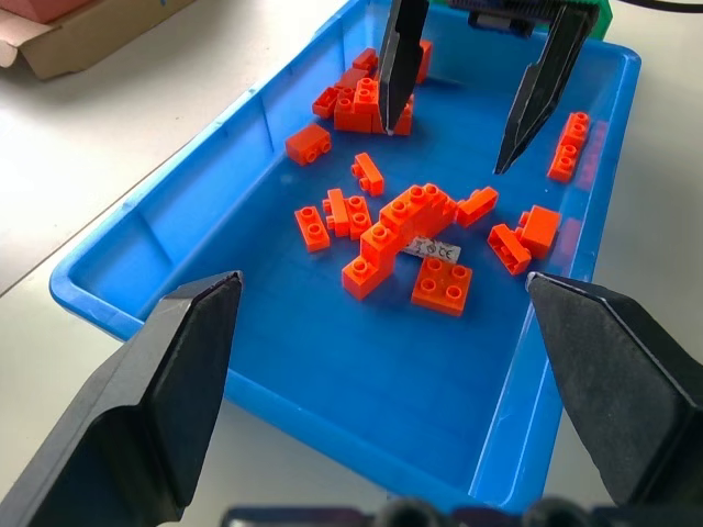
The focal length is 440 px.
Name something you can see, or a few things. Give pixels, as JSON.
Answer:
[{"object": "green bin", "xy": [601, 14]}]

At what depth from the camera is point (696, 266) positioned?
269 millimetres

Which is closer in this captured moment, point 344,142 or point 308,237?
point 308,237

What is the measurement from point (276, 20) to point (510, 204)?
34.6 centimetres

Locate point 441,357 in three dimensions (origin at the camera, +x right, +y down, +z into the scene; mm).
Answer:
(49, 50, 239)

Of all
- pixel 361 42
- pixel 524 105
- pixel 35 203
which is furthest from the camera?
pixel 361 42

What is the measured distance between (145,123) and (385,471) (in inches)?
13.85

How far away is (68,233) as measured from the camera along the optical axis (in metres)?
0.297

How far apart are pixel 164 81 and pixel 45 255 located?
0.211 meters

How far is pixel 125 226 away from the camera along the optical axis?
226 mm

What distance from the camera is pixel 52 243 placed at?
0.293 m

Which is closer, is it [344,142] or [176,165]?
[176,165]

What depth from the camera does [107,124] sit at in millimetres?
374

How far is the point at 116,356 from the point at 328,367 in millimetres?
176

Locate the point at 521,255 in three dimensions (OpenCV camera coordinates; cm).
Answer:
(10.2, -0.7, 26.0)

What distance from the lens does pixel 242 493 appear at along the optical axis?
19.7 cm

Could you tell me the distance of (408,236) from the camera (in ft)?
0.839

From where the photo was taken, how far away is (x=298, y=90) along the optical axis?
0.328 m
